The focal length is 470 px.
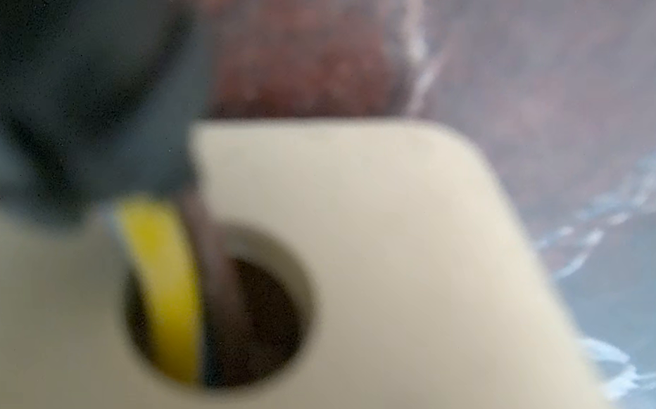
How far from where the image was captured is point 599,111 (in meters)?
0.048

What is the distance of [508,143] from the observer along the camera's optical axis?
4.7 centimetres

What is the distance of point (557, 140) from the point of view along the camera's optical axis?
0.160ft

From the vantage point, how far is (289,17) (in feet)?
0.104

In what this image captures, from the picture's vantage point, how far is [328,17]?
0.108 ft

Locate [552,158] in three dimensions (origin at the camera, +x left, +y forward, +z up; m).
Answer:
(-0.019, 0.050, 0.004)

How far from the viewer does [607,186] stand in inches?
2.21

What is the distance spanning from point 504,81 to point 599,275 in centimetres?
3.8

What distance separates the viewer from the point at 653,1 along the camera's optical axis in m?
0.041

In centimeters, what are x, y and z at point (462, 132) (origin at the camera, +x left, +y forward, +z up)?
(-1.0, 4.4, 0.5)

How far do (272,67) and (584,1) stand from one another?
0.071 feet

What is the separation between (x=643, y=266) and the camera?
71 mm

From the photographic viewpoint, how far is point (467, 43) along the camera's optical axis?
0.038 metres

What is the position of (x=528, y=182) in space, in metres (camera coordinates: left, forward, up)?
(-0.018, 0.052, 0.002)
